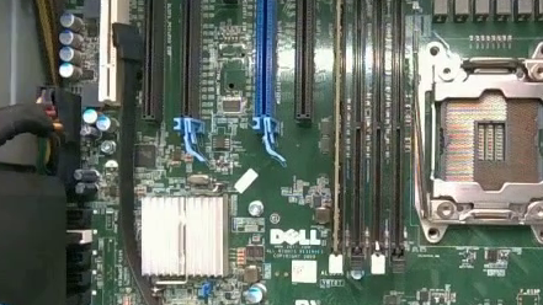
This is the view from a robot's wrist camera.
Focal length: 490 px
To find the CPU socket at (489, 159) in the image after spotting the finned silver heatsink at (182, 228), should I look right or left?
[A] right [B] left
[A]
Which way, rightward or leftward in the camera's view, must the CPU socket at (489, 159) be slid to knock into the finned silver heatsink at (182, 228)?
[A] rightward [B] leftward
[B]
